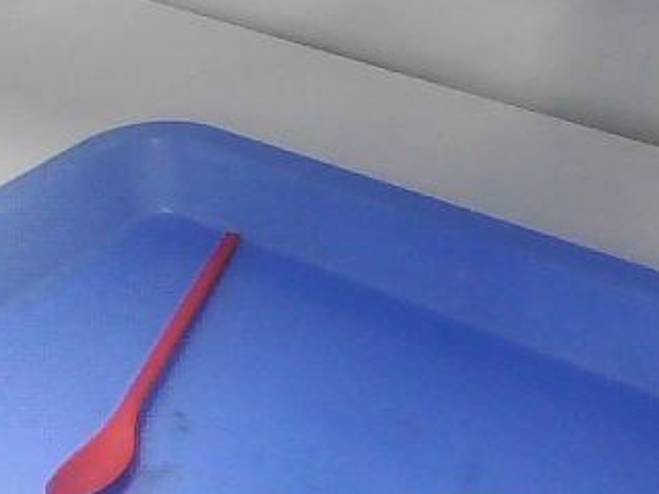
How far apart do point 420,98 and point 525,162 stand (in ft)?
0.255

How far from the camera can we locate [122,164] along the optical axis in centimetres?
39.6

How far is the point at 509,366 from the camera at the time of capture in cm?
32.6

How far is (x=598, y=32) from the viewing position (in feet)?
1.485

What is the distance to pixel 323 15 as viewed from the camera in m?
0.547

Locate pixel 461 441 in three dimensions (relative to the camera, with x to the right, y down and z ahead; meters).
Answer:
(0.039, 0.058, 0.300)

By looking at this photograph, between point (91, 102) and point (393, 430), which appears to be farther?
point (91, 102)

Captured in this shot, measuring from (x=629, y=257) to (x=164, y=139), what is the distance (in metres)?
0.184

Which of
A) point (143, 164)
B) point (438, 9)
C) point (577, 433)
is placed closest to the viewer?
point (577, 433)

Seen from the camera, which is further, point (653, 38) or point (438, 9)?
point (438, 9)

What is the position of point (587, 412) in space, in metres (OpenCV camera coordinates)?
(0.079, 0.051, 0.307)

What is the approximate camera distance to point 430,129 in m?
0.476

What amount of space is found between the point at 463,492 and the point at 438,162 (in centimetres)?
19.8

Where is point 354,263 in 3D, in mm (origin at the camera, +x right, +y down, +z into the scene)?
(9, 6, 368)

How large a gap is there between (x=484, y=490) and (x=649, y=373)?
0.231 feet

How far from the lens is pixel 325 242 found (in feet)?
1.229

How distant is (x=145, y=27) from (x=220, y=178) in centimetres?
21.9

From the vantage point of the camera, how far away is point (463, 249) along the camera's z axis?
0.343 m

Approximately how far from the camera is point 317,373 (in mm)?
328

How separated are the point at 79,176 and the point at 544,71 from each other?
221mm

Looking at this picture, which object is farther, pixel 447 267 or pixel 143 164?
pixel 143 164

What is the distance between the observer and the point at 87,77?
53.3 centimetres

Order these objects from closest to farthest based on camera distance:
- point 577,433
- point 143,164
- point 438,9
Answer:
point 577,433, point 143,164, point 438,9
